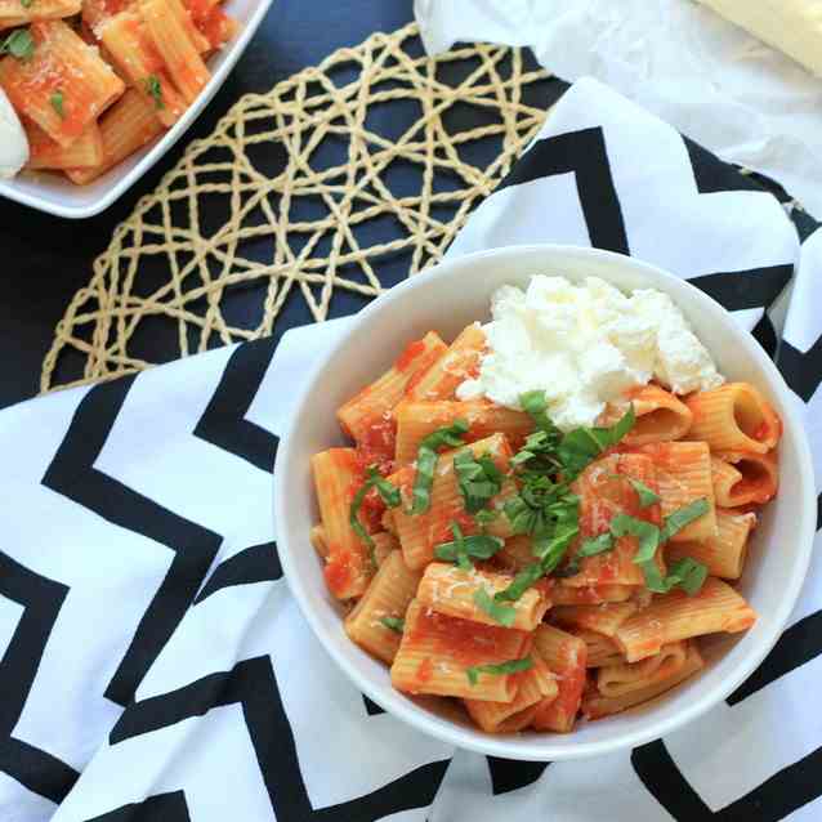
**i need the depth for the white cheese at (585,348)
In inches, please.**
Depth: 21 in.

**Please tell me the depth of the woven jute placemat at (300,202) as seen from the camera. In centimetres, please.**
68 cm, roughly.

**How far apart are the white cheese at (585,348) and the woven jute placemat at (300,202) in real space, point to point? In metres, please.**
Approximately 0.18 m.

